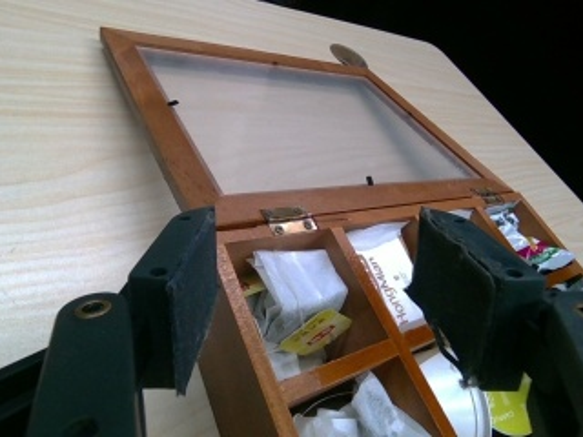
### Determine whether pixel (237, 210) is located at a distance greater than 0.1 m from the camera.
Yep

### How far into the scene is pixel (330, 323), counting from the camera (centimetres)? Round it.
Around 17 cm.

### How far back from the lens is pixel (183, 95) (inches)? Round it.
Its depth is about 10 in.

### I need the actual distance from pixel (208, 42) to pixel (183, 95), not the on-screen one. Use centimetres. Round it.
About 8 cm apart.

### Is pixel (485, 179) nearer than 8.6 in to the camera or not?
Nope

